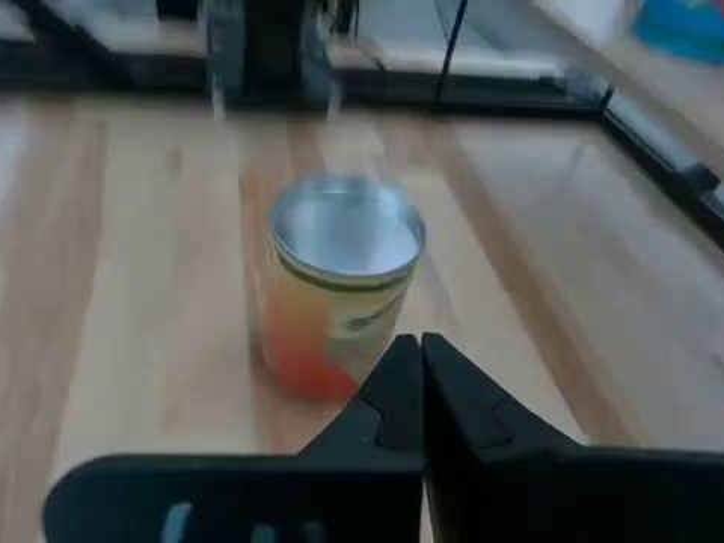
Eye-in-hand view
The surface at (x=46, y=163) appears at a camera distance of 36 cm.
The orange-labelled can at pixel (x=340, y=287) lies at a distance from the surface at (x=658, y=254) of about 32 cm.
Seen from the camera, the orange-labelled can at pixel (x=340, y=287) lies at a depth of 20 cm.
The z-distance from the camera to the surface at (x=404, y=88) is 50 cm.
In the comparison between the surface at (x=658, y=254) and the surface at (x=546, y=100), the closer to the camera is the surface at (x=658, y=254).
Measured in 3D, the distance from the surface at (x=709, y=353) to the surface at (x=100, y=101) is 52 cm.
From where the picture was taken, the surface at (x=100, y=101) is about 43 cm away.
